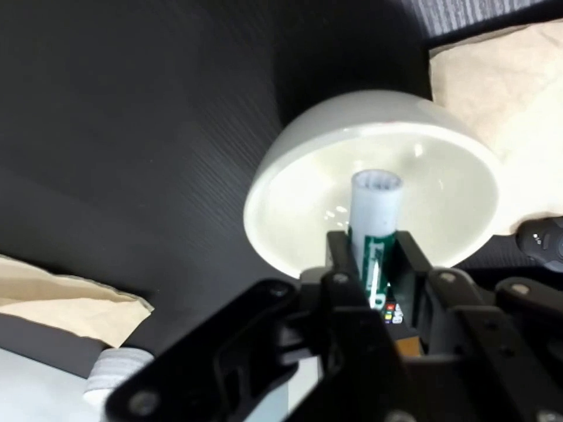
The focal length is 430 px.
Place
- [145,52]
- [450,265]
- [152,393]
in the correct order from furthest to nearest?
[450,265], [145,52], [152,393]

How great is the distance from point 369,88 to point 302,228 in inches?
3.38

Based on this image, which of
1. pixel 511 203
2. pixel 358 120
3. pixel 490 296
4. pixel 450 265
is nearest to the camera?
pixel 490 296

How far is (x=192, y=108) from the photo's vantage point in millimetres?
235

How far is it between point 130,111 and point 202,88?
0.044m

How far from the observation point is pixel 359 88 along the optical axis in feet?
0.736

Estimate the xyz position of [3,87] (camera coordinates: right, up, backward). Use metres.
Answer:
(-0.144, 0.064, -0.226)

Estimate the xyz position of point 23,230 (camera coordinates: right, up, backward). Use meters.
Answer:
(-0.191, -0.015, -0.322)

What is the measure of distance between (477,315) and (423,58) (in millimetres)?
151

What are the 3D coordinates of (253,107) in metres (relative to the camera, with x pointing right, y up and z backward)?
(-0.015, 0.056, -0.234)

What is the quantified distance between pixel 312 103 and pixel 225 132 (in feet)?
0.173

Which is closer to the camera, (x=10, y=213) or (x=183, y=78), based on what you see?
(x=183, y=78)

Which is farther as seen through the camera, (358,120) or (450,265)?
(450,265)

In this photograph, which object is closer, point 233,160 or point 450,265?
point 450,265

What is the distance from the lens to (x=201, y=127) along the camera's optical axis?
0.803ft

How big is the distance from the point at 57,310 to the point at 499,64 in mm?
409

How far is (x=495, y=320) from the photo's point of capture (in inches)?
3.89

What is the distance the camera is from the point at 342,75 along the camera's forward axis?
218mm

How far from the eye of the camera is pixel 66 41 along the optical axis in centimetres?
20.6

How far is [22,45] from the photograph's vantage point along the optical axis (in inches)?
8.18

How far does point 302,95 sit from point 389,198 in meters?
0.101

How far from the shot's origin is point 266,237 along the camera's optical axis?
0.739 ft

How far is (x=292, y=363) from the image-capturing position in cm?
12.4
